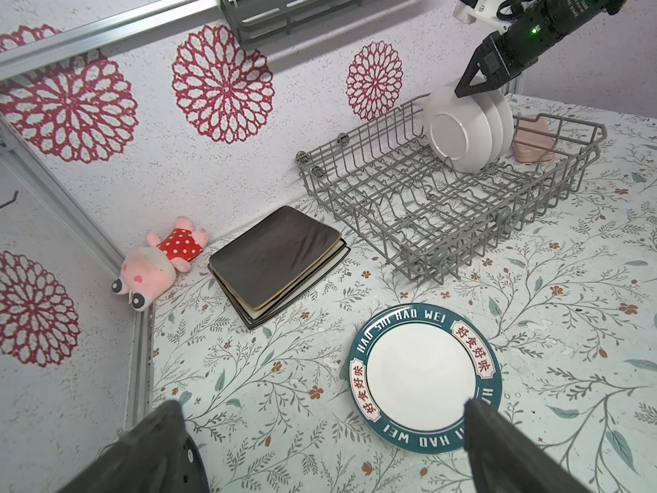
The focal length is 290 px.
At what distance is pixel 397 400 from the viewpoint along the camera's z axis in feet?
1.170

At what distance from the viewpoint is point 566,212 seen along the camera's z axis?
1.678 feet

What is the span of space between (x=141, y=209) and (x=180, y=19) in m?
0.368

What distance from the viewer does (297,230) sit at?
1.894 feet

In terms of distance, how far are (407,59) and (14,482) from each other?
3.266 feet

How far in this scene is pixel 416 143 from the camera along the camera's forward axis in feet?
2.668

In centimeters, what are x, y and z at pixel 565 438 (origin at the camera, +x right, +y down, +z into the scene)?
(24.4, 18.4, 30.1)

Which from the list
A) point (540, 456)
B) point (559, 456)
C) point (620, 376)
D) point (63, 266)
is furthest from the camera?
point (63, 266)

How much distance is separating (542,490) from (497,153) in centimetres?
63.6

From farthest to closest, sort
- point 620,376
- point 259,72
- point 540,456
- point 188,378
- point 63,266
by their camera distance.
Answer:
point 259,72
point 63,266
point 188,378
point 620,376
point 540,456

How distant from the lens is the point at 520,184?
0.585m

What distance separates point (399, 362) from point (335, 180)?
1.670ft

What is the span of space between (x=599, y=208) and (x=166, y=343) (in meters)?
0.786

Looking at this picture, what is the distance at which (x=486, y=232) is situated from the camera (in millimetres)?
485

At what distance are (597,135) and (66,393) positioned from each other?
3.520ft

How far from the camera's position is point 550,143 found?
608 millimetres

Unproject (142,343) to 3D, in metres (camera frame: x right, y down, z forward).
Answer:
(-0.361, 0.176, 0.563)

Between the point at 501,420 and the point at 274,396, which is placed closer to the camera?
the point at 501,420

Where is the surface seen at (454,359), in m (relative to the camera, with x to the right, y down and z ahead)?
(0.160, 0.135, 0.373)

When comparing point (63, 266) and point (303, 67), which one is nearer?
point (63, 266)

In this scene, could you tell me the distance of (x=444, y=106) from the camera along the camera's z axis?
57.3 cm

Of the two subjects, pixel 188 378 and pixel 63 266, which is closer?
pixel 188 378

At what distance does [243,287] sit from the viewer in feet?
1.632
